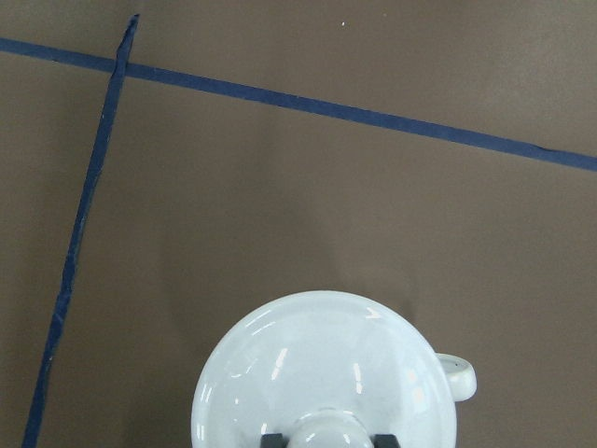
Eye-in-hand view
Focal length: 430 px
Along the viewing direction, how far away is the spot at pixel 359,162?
298 mm
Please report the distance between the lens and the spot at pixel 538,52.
297 mm
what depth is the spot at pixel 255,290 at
296 mm
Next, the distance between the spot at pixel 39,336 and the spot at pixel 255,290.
153 mm
